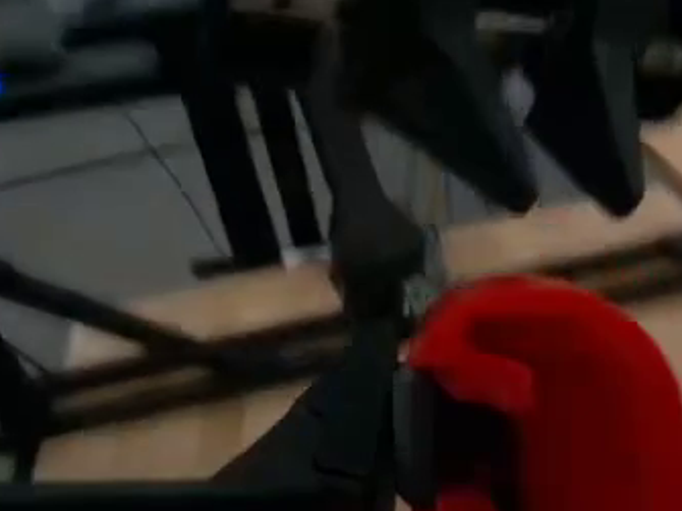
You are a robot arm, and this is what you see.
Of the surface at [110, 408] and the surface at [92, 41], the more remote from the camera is the surface at [92, 41].
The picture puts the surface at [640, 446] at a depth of 2.4 inches.
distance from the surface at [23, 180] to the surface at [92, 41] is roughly 67.6 inches
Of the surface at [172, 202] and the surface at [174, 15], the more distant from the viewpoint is the surface at [172, 202].
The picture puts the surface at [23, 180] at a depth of 97.6 inches.
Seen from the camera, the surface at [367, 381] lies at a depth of 3.2 inches.
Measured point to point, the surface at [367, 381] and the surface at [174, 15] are 35.0 inches apart.
